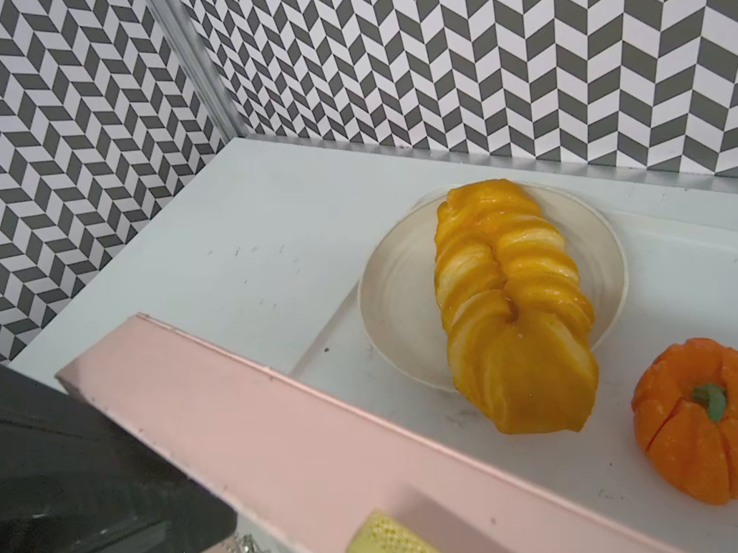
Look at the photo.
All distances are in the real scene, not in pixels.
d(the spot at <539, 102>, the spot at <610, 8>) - 3.6 in.
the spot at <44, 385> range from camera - 4.2 in.
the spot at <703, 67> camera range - 14.4 in.
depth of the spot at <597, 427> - 12.4 in.
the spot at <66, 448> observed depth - 3.8 in.
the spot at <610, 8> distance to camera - 14.5 in.
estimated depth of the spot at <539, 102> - 17.6 in.
